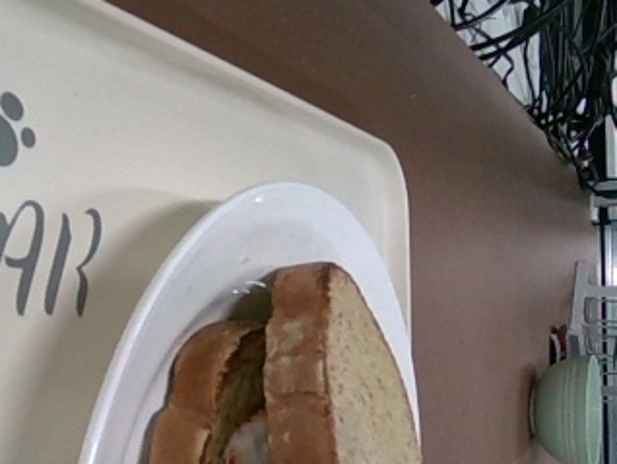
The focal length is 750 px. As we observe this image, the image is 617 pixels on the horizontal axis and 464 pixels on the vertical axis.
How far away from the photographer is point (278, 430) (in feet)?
0.648

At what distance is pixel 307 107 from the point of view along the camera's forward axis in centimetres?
31.1

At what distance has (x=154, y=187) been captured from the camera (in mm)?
233

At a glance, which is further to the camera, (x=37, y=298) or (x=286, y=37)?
(x=286, y=37)

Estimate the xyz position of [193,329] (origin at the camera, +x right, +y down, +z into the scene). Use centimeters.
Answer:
(-3.7, 3.1, 23.3)

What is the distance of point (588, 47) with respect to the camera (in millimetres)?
1021

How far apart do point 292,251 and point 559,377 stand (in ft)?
2.003

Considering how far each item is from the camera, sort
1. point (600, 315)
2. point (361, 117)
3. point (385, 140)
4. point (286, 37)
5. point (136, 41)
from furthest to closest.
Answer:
1. point (600, 315)
2. point (385, 140)
3. point (361, 117)
4. point (286, 37)
5. point (136, 41)

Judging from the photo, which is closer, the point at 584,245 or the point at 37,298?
the point at 37,298

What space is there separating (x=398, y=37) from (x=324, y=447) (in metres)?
0.323

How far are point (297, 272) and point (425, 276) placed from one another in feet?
0.838

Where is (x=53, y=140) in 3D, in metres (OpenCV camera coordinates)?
(-0.068, -0.024, 0.194)

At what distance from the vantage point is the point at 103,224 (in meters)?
0.210

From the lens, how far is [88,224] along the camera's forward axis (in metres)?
0.204

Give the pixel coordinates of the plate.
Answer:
(154, 352)

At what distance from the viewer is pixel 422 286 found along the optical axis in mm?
478

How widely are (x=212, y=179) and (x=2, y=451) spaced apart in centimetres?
12.2

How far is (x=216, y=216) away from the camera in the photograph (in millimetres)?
199
